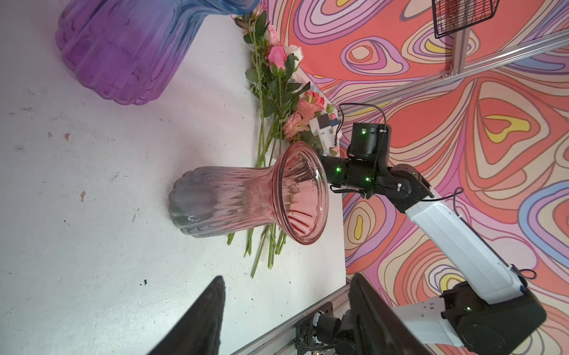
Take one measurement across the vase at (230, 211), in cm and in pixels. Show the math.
True size ≈ 21.8 cm
Edge pixels: (176, 225), (327, 187)
Size in pixels = √((327 − 176)² + (225 − 187)²) = 156 px
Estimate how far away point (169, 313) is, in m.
0.280
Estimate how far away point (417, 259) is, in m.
0.696
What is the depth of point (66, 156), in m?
0.219
